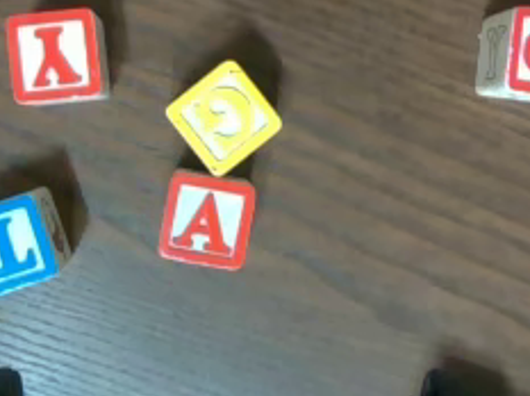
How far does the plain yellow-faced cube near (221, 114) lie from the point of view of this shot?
25.6 centimetres

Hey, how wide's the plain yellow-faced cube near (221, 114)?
3.1 centimetres

